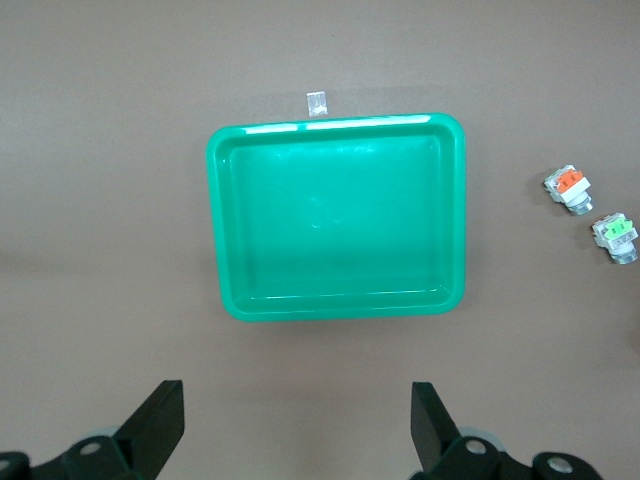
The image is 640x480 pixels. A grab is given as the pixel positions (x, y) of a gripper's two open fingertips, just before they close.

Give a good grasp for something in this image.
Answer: [[547, 206], [589, 178]]

